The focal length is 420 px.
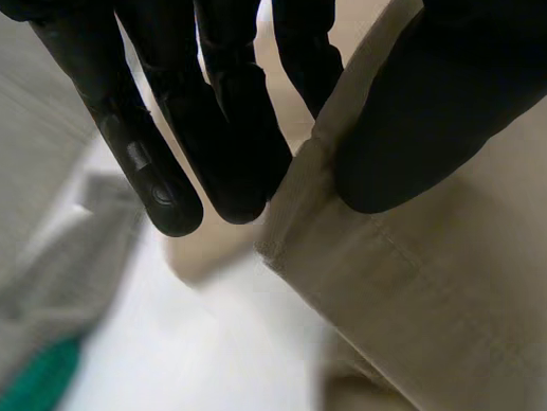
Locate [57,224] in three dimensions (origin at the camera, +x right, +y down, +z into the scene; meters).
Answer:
(-0.333, 0.029, 0.649)

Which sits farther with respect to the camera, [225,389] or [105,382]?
[105,382]

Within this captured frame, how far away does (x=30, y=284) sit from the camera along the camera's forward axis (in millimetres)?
402

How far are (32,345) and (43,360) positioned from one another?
0.055 feet

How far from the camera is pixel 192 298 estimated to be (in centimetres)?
33.4

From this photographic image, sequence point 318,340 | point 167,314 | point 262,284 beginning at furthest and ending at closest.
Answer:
point 167,314
point 262,284
point 318,340

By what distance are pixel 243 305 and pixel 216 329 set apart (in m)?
0.029

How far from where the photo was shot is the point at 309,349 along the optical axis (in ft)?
0.786

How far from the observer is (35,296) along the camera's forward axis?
15.38 inches

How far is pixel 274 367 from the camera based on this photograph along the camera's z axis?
9.82 inches

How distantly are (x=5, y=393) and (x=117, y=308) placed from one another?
0.367 ft

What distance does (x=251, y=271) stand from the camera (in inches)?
11.98

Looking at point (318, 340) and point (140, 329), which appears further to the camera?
point (140, 329)

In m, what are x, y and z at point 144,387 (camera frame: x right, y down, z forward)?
(-0.100, 0.141, 0.316)

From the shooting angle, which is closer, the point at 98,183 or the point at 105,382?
the point at 105,382

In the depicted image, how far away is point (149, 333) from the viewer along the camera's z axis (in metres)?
0.347

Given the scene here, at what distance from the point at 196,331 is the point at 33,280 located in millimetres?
200

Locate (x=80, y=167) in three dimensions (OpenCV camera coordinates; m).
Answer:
(-0.327, -0.063, 0.719)

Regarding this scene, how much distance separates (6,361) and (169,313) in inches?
6.04

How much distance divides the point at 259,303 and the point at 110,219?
9.70 inches

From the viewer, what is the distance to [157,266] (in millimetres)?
390

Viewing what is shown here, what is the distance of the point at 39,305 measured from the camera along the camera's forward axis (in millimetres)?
384

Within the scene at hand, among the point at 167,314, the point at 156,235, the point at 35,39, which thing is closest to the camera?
the point at 167,314
